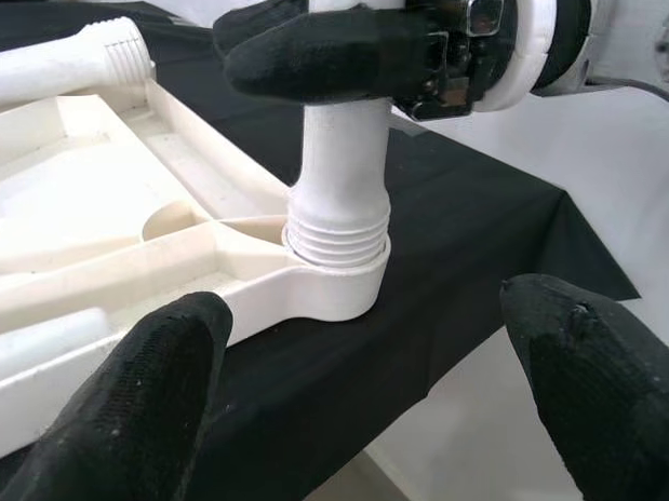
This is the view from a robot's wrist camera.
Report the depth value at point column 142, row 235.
23.6cm

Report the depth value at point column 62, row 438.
5.8cm

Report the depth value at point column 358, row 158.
19.5cm

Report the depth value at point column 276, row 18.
16.2cm

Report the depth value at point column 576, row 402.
7.3cm

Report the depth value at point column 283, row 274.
22.4cm

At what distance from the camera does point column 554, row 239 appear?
39.4cm

